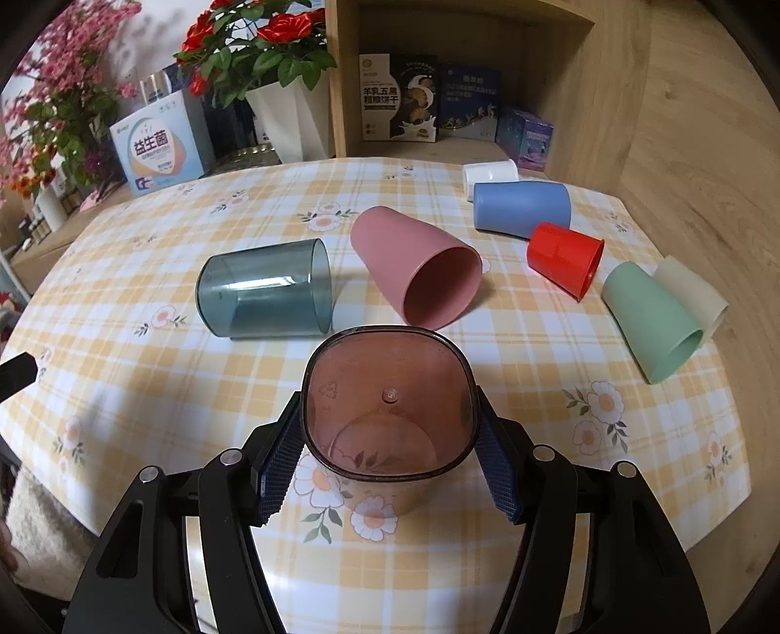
The way the white flowerpot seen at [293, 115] must go, vertically in the frame, to land at the pink cup seen at [423, 256] is down.
Measured against the red cup seen at [567, 256], the pink cup seen at [423, 256] falls to the left in the image.
the on-screen vertical direction for getting the red cup seen at [567, 256] to the white flowerpot is up
depth from camera, the white flowerpot vs the pink cup seen at [423, 256]: farther
Moving the white flowerpot over to the red cup seen at [567, 256] requires a horizontal shift in the frame to the right.
the red cup seen at [567, 256] is the destination; in depth from the camera, the white flowerpot goes closer
